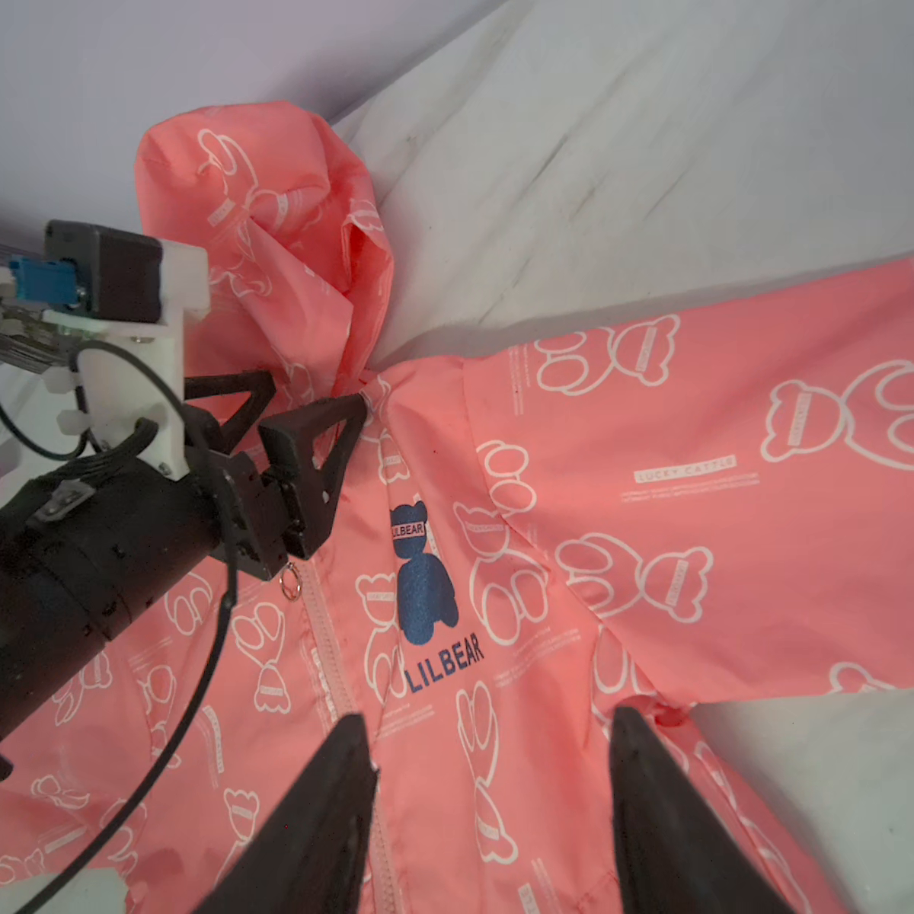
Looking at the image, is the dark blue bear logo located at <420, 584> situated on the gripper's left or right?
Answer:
left
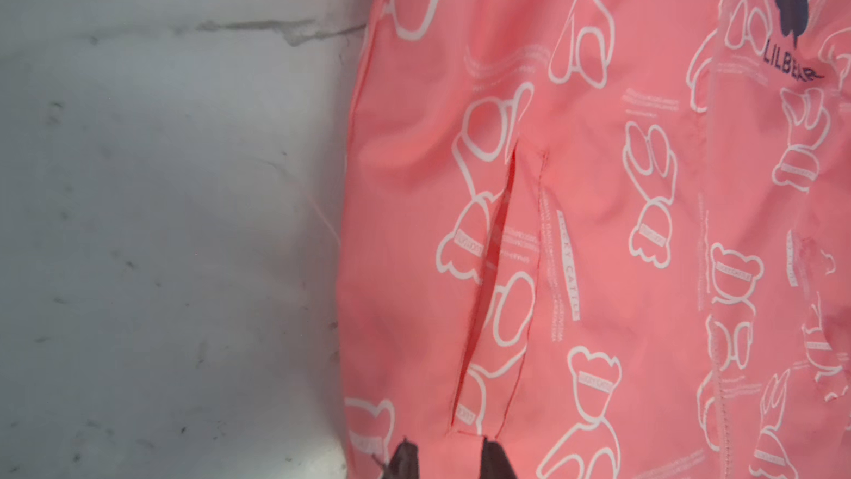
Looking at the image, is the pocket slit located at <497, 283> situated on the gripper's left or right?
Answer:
right
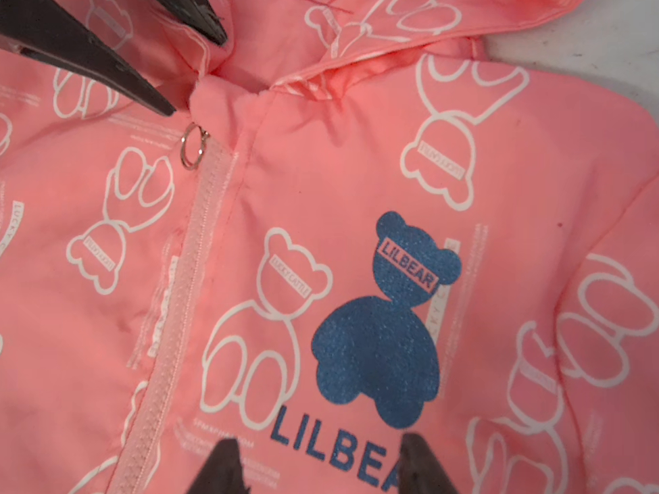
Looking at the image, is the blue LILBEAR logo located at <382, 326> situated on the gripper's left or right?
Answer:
right
